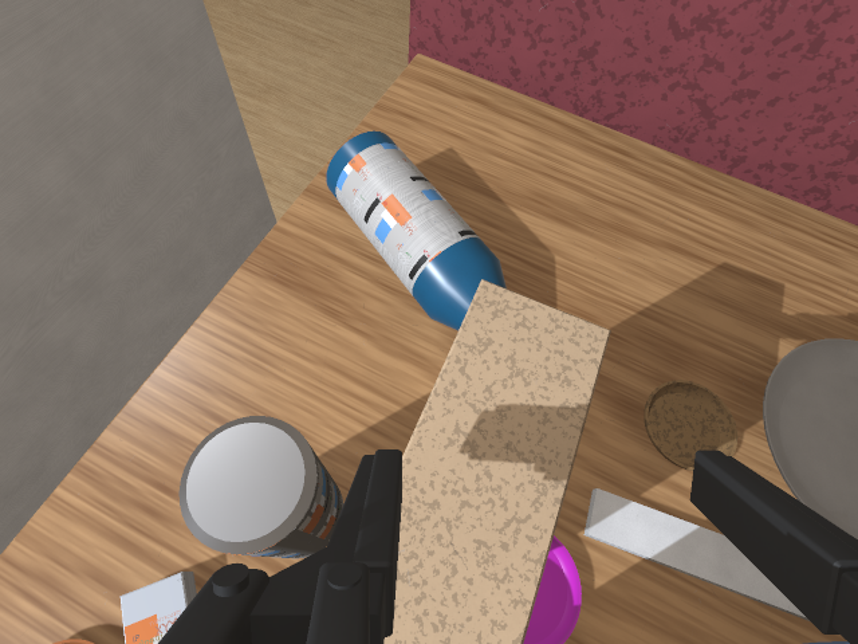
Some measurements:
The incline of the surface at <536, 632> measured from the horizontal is 0 degrees.
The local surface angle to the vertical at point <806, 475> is 89 degrees.
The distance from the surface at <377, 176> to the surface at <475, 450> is 11 inches.
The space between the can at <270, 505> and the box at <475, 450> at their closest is 1 inch.
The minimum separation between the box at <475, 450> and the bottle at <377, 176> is 2 inches.
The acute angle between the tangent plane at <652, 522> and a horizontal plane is 0 degrees.
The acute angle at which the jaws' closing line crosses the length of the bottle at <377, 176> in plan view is 54 degrees.
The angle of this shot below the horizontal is 63 degrees.
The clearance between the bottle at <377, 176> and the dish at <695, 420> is 4 inches.
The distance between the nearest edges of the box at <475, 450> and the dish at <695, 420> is 4 inches.
